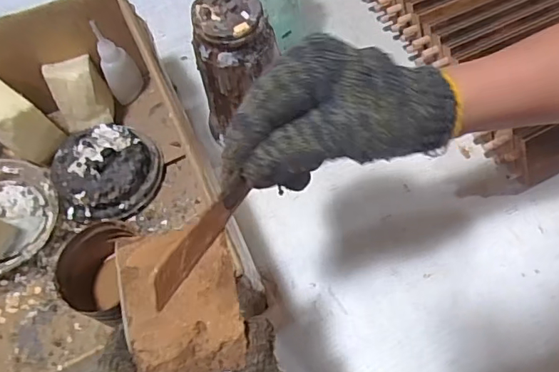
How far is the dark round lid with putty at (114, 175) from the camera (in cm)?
46.6
